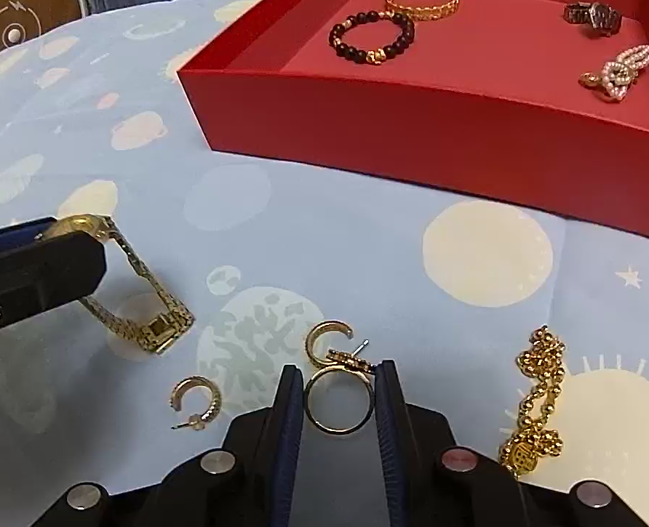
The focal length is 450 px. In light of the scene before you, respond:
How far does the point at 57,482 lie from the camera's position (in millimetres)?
131

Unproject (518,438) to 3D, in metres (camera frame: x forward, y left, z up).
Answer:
(0.119, -0.058, -0.053)

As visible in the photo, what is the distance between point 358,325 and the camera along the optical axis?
0.498 feet

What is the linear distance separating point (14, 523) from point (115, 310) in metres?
0.103

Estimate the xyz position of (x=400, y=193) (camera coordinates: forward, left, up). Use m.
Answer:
(0.183, -0.032, 0.029)

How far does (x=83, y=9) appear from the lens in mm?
947

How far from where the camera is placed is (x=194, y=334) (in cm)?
16.0

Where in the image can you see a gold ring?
(336,407)

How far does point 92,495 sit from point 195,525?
0.85 inches

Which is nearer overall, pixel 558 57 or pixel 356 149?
pixel 356 149

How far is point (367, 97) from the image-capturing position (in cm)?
15.7

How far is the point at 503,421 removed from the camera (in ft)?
0.405

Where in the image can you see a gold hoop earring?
(194, 399)

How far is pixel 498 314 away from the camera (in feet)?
0.475

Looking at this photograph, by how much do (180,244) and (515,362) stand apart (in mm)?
141

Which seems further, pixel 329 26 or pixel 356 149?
pixel 329 26

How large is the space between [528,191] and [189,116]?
0.191 m

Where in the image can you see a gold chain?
[537, 407]

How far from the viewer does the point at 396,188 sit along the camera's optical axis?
0.609 feet

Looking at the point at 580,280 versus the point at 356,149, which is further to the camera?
the point at 356,149
